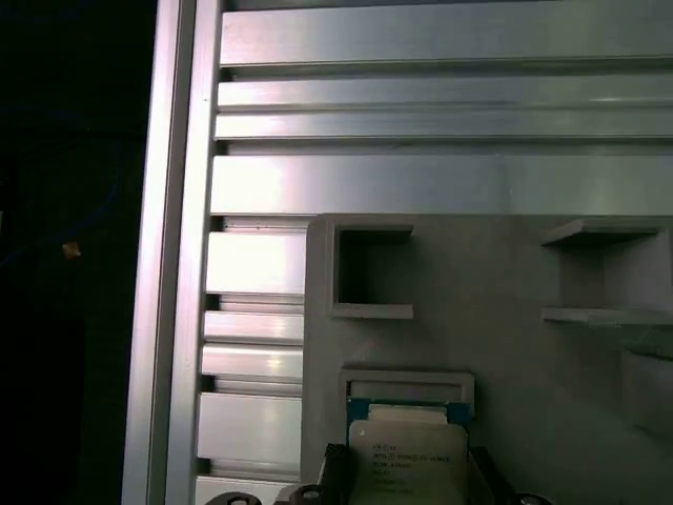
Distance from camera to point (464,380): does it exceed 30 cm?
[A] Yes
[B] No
[B]
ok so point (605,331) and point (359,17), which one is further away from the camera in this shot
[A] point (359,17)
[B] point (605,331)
[A]
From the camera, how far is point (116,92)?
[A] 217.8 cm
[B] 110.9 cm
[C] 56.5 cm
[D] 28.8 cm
[B]
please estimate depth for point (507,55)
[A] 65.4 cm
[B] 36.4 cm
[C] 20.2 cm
[C]
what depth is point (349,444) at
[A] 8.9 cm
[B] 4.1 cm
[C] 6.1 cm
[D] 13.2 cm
[D]
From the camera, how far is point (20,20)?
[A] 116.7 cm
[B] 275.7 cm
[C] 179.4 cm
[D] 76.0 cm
[A]
